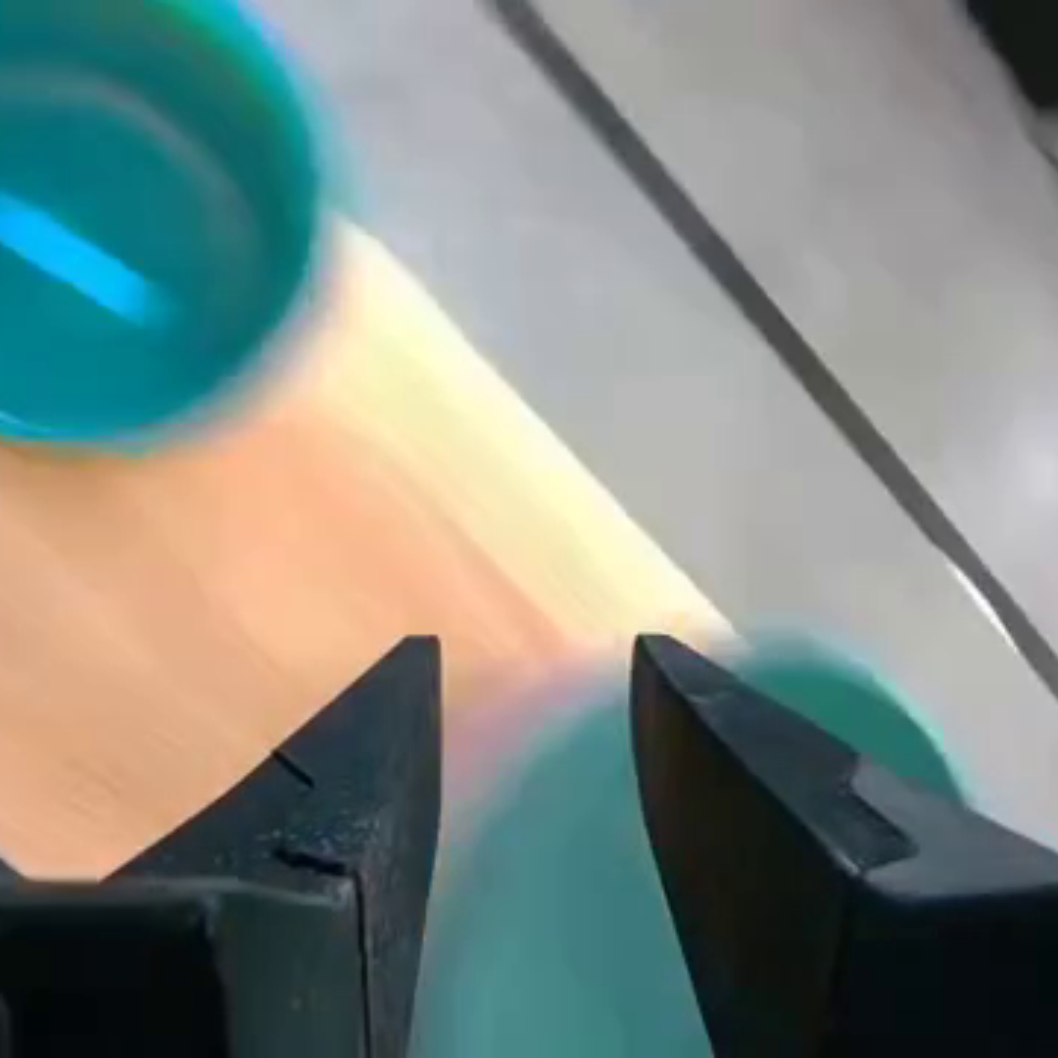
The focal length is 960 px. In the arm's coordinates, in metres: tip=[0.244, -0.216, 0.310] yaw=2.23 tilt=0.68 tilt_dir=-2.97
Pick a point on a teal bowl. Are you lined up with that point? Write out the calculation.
Teal bowl: pixel (33, 180)
Spot straight below the gripper: (285, 729)
Error right in the picture ≈ -0.077 m
Error up in the picture ≈ 0.138 m
Picture right, in the arm's axes = (cos(yaw), sin(yaw)) = (cos(2.23), sin(2.23)) = (-0.612, 0.790)
Picture up, in the arm's axes = (-sin(yaw), cos(yaw)) = (-0.790, -0.612)
Move = error right × picture right + error up × picture up = -0.077 × (-0.612, 0.790) + 0.138 × (-0.790, -0.612) = (-0.062, -0.145) m
Target = tip + move = (0.244, -0.216) + (-0.062, -0.145) = (0.182, -0.361) m
Length of the move = √((-0.062)² + (-0.145)²) = 0.158 m
Lined up (within 0.02 m)? 0.158 ≥ 0.02, so no
